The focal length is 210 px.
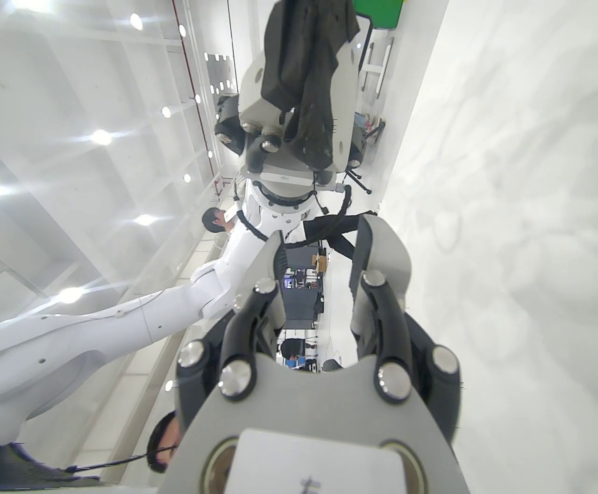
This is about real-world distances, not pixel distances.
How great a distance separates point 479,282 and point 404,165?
20.0 cm

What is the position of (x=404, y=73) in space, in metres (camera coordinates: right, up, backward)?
(0.712, 1.285, -1.695)

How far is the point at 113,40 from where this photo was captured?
3443mm

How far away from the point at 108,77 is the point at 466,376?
5.530m

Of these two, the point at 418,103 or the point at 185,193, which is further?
the point at 185,193

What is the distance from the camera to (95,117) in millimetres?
3311

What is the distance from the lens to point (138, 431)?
3.593 m

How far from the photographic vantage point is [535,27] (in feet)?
0.473

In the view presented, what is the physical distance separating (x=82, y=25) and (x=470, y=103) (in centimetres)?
540.7

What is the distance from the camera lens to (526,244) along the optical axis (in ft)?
0.468

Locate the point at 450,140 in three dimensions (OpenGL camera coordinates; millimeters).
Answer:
(142, 96, -220)

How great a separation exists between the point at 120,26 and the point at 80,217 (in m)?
3.298

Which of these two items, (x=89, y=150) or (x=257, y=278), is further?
(x=89, y=150)

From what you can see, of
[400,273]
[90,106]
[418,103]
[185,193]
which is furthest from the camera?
[185,193]

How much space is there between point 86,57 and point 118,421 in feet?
18.893

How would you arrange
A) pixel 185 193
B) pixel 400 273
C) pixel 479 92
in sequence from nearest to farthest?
pixel 400 273 < pixel 479 92 < pixel 185 193

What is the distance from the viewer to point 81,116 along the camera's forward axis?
3.129 meters

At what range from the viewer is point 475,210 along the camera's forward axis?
0.184m

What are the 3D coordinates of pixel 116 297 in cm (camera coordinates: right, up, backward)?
(-374.1, -123.4, -388.8)

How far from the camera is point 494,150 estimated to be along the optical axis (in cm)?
17.0

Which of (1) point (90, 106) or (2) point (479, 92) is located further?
(1) point (90, 106)

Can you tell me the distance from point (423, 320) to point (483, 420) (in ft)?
0.307

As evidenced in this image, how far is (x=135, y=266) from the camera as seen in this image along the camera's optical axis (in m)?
4.200
